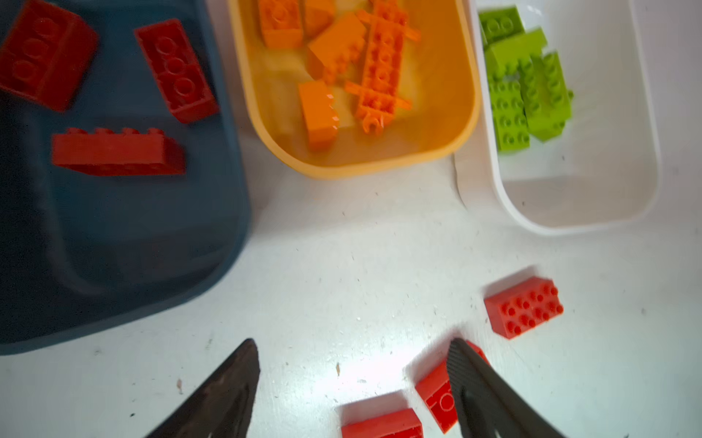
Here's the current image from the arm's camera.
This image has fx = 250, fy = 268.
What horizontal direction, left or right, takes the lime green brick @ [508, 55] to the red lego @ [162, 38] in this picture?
left
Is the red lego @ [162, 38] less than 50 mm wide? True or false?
true
